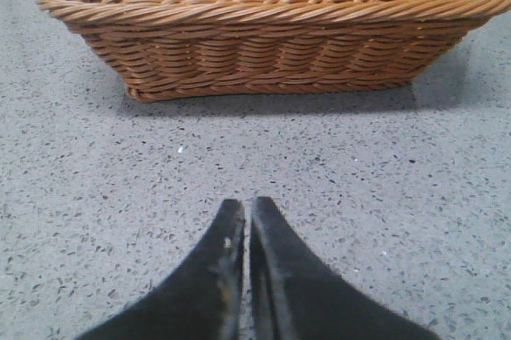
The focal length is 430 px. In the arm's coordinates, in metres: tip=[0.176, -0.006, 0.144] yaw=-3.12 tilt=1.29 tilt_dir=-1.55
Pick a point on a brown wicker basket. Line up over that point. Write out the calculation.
Brown wicker basket: pixel (271, 40)
Going straight down, the gripper lands at: (240, 327)
Offset right in the picture: about 0.014 m
Offset up in the picture: about 0.125 m
Picture right, in the arm's axes = (cos(yaw), sin(yaw)) = (cos(-3.12), sin(-3.12)) = (-1.000, -0.022)
Picture up, in the arm's axes = (-sin(yaw), cos(yaw)) = (0.022, -1.000)
Move = offset right * picture right + offset up * picture up = 0.014 * (-1.000, -0.022) + 0.125 * (0.022, -1.000) = (-0.011, -0.125) m
New position = tip + move = (0.176, -0.006) + (-0.011, -0.125) = (0.165, -0.131) m
Distance to move = sqrt((-0.011)^2 + (-0.125)^2) = 0.125 m
Lined up before the move (within 0.02 m)? 0.125 >= 0.02, so no
